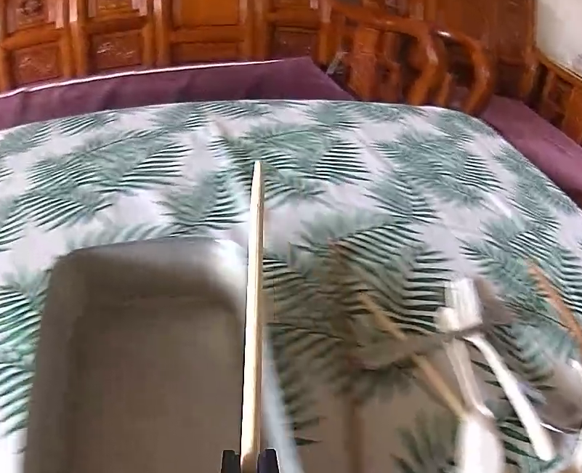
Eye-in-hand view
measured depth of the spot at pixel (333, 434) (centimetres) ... 24.0
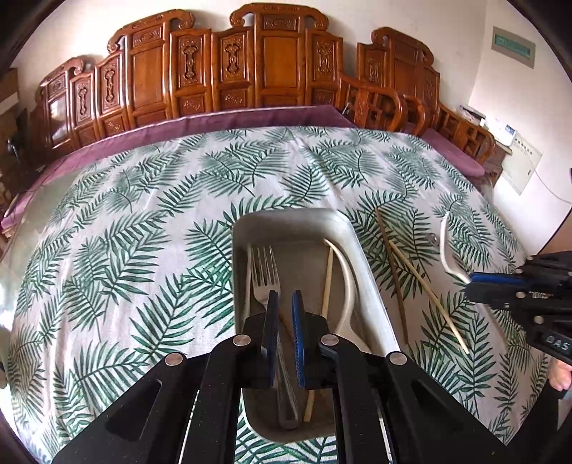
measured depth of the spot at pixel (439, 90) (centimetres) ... 105.1
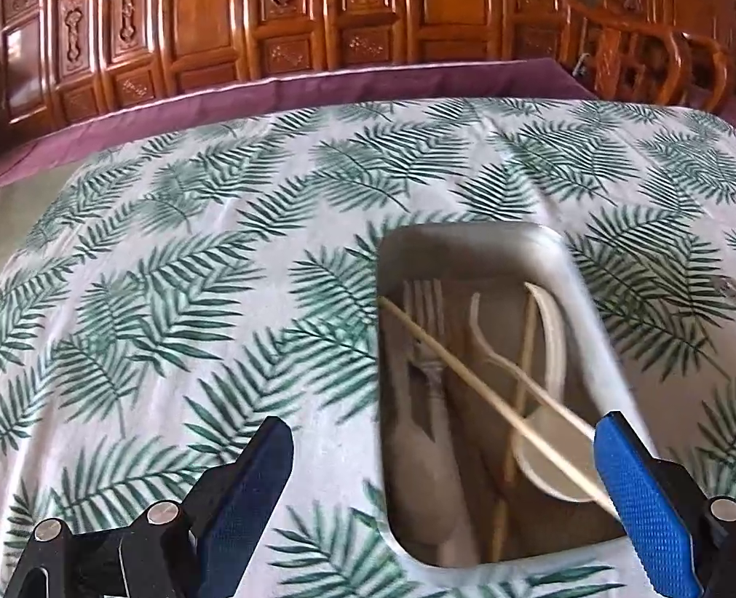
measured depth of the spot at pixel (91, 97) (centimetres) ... 111.1
